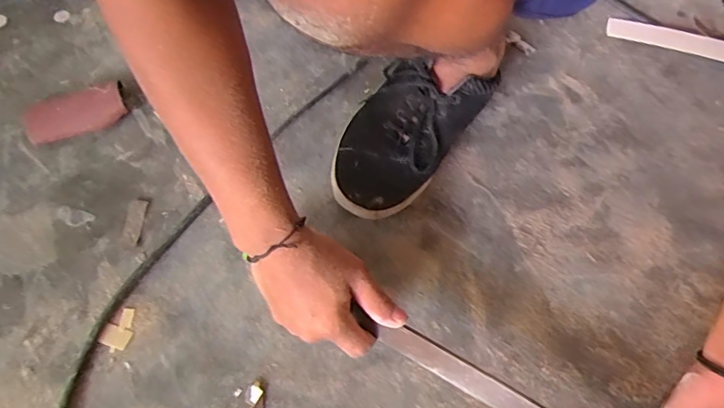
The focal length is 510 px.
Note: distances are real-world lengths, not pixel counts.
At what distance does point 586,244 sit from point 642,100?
21.6 cm

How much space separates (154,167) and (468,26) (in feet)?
1.346

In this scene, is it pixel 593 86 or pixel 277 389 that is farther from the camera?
pixel 593 86

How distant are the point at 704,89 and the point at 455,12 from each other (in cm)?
51.5

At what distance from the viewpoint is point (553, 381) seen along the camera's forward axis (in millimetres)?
456

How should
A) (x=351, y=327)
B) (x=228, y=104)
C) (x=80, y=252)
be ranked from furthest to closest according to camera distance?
1. (x=80, y=252)
2. (x=351, y=327)
3. (x=228, y=104)

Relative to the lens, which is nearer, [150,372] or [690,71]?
[150,372]

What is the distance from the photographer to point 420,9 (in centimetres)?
23.1

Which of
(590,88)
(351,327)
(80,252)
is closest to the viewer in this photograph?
(351,327)

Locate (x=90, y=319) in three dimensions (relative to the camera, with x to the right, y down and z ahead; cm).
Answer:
(-25.0, 10.7, 47.7)

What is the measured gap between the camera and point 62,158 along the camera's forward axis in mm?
560

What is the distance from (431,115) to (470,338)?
0.219 m

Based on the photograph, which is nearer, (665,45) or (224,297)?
(224,297)

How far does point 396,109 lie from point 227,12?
21.6 cm

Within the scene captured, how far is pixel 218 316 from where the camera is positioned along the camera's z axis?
0.481 m

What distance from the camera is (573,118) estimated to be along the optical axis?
58.8cm

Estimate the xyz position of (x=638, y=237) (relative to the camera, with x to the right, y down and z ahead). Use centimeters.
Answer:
(28.2, 3.4, 51.7)

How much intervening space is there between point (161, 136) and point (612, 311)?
0.503 m

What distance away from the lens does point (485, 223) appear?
0.526 meters

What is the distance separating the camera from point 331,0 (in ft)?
0.690

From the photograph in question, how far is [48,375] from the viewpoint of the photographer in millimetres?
458

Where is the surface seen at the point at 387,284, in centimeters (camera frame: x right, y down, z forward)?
(2.4, 7.7, 48.6)

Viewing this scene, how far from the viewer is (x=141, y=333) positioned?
18.64 inches
